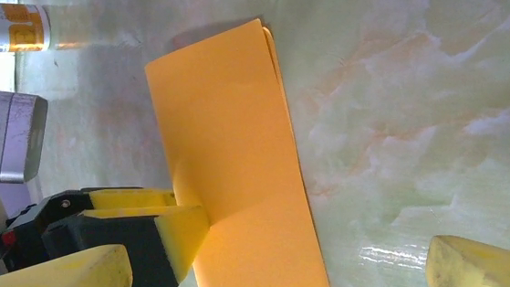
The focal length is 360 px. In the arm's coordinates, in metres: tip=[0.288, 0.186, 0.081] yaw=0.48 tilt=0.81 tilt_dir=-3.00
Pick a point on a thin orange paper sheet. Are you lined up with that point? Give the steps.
Thin orange paper sheet: pixel (216, 90)
Where the gripper would land if lowered straight down: (397, 184)
Error right in the image ≈ -0.097 m
Error up in the image ≈ 0.032 m
Image right, in the arm's axes = (cos(yaw), sin(yaw)) = (cos(0.48), sin(0.48)) = (0.887, 0.462)
Image up, in the arm's axes = (-sin(yaw), cos(yaw)) = (-0.462, 0.887)
Move = error right · image right + error up · image up = -0.097 · (0.887, 0.462) + 0.032 · (-0.462, 0.887) = (-0.101, -0.016) m
New position = tip + move = (0.288, 0.186) + (-0.101, -0.016) = (0.187, 0.170) m
Length of the move = √((-0.101)² + (-0.016)²) = 0.102 m
Lined up (within 0.02 m)? 0.102 ≥ 0.02, so no
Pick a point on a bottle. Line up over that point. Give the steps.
Bottle: pixel (7, 27)
Where the gripper would land if lowered straight down: (397, 184)
Error right in the image ≈ -0.388 m
Error up in the image ≈ 0.081 m
Image right, in the arm's axes = (cos(yaw), sin(yaw)) = (cos(0.48), sin(0.48)) = (0.887, 0.462)
Image up, in the arm's axes = (-sin(yaw), cos(yaw)) = (-0.462, 0.887)
Move = error right · image right + error up · image up = -0.388 · (0.887, 0.462) + 0.081 · (-0.462, 0.887) = (-0.382, -0.107) m
New position = tip + move = (0.288, 0.186) + (-0.382, -0.107) = (-0.094, 0.079) m
Length of the move = √((-0.382)² + (-0.107)²) = 0.397 m
Already lined up (within 0.02 m)? 0.397 ≥ 0.02, so no
